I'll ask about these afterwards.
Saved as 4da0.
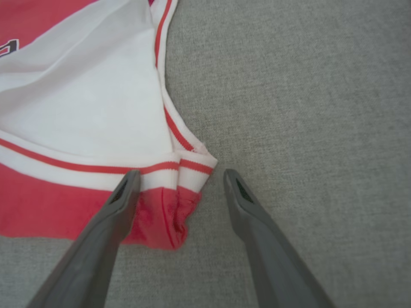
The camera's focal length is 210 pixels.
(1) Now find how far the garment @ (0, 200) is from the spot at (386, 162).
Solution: 19.8 centimeters
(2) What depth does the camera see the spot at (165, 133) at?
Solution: 10.9 centimeters
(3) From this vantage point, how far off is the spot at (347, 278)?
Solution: 8.7 centimeters
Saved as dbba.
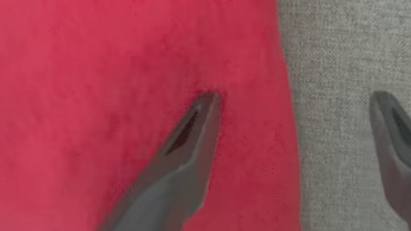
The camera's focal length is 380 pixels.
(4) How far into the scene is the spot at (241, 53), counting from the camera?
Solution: 9.9 centimeters
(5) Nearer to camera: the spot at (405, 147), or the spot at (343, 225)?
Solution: The spot at (405, 147)
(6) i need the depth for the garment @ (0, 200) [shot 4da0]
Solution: 10.9 centimeters
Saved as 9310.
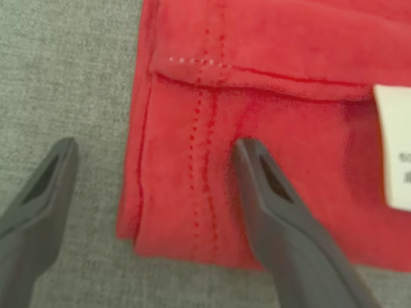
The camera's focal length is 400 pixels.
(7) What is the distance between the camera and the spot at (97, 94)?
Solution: 9.9 centimeters
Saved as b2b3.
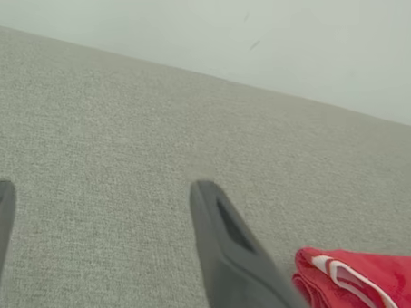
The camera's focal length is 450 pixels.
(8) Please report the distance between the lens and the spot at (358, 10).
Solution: 69.8 centimeters
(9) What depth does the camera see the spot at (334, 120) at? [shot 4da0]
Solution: 10.3 centimeters
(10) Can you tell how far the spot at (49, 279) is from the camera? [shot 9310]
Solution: 8.8 centimeters
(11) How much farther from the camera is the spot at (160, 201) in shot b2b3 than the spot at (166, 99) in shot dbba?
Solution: 17.8 centimeters
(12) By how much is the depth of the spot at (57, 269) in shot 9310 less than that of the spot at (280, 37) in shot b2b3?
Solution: 60.0 centimeters
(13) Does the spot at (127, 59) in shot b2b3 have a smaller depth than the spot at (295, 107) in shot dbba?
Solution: No
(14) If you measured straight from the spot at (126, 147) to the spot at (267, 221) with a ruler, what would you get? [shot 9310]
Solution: 3.7 centimeters
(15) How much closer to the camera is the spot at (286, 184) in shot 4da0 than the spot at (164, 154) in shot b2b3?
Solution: 22.3 centimeters
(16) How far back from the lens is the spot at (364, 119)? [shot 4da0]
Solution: 10.2 centimeters
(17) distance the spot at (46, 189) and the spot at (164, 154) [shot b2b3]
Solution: 9.9 centimeters
